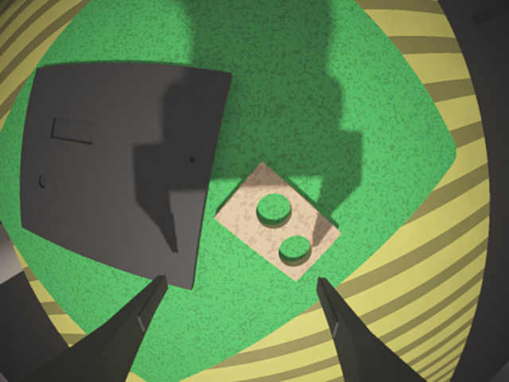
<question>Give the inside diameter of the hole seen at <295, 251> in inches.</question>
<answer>1 inch</answer>
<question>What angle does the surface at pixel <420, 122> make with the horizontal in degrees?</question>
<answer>0°</answer>
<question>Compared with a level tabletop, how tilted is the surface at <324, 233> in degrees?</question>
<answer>0°</answer>
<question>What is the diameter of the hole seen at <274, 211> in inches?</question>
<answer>1 inch</answer>
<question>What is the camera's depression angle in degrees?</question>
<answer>81°</answer>
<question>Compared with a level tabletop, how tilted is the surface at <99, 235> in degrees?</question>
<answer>0°</answer>
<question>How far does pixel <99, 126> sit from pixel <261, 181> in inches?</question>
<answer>5 inches</answer>
